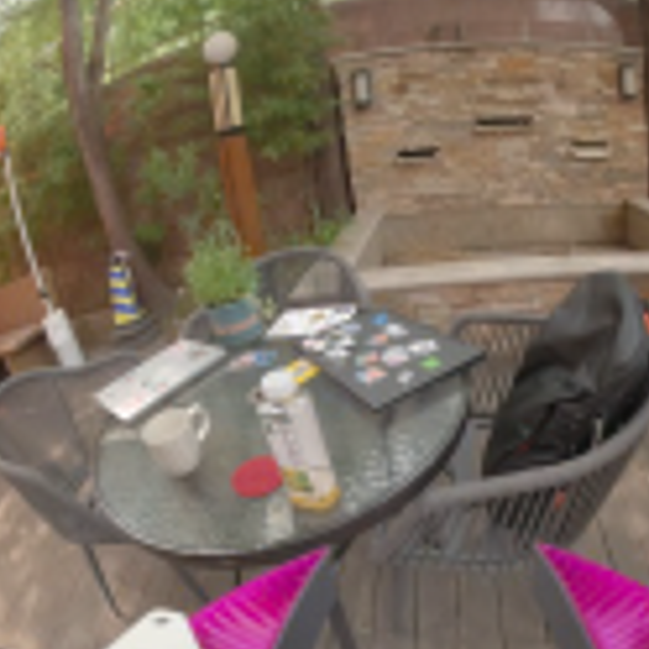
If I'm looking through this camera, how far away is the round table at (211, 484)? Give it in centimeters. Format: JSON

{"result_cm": 68}

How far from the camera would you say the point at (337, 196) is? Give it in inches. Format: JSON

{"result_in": 141}

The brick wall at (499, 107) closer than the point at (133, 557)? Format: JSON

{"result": false}

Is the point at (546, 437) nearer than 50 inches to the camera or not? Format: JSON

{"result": true}

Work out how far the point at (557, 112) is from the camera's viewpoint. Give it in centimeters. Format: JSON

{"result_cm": 298}

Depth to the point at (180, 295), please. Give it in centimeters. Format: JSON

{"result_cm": 381}

